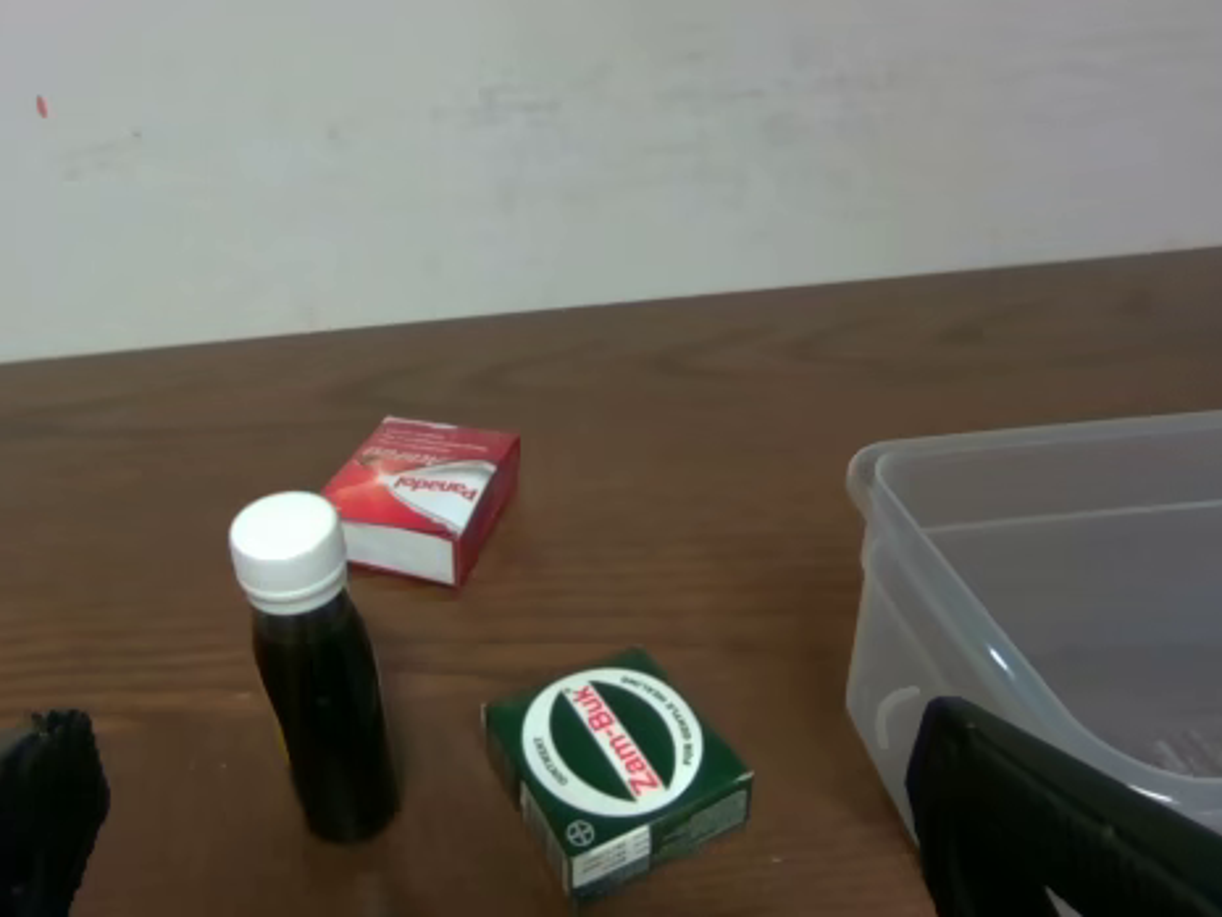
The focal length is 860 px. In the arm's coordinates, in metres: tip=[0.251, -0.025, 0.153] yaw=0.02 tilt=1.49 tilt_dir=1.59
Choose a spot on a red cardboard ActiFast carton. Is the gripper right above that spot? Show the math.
Red cardboard ActiFast carton: pixel (421, 487)
Where the gripper would land: below the picture
Gap right in the picture ≈ -0.033 m
Gap up in the picture ≈ 0.249 m
Picture right, in the arm's axes = (cos(yaw), sin(yaw)) = (cos(0.02), sin(0.02)) = (1.000, 0.020)
Picture up, in the arm's axes = (-sin(yaw), cos(yaw)) = (-0.020, 1.000)
Move = gap right · picture right + gap up · picture up = -0.033 · (1.000, 0.020) + 0.249 · (-0.020, 1.000) = (-0.038, 0.248) m
Target = tip + move = (0.251, -0.025) + (-0.038, 0.248) = (0.213, 0.223) m
Distance to move = √((-0.038)² + 0.248²) = 0.251 m
Lined up (within 0.02 m)? 0.251 ≥ 0.02, so no
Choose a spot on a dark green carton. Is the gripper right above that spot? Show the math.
Dark green carton: pixel (626, 781)
Where the gripper would land: below the picture
Gap right in the picture ≈ 0.037 m
Gap up in the picture ≈ 0.099 m
Picture right, in the arm's axes = (cos(yaw), sin(yaw)) = (cos(0.02), sin(0.02)) = (1.000, 0.020)
Picture up, in the arm's axes = (-sin(yaw), cos(yaw)) = (-0.020, 1.000)
Move = gap right · picture right + gap up · picture up = 0.037 · (1.000, 0.020) + 0.099 · (-0.020, 1.000) = (0.035, 0.100) m
Target = tip + move = (0.251, -0.025) + (0.035, 0.100) = (0.286, 0.075) m
Distance to move = √(0.035² + 0.100²) = 0.106 m
Lined up (within 0.02 m)? 0.106 ≥ 0.02, so no
